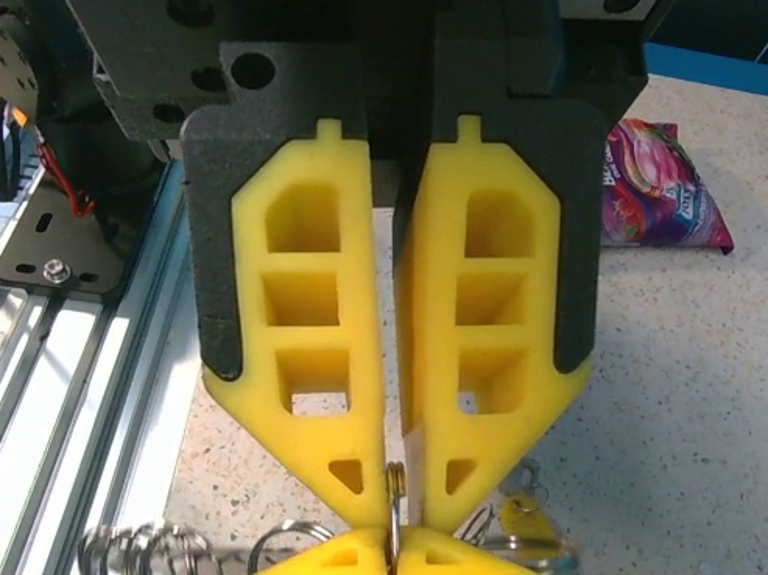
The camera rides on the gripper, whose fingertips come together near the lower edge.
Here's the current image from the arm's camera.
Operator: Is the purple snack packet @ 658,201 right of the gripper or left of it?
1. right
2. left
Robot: 1
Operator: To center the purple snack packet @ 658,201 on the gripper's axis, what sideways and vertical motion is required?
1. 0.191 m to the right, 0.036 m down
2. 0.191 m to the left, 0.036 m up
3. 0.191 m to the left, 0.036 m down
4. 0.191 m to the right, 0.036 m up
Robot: 1
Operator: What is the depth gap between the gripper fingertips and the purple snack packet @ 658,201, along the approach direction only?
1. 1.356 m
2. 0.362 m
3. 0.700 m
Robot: 2
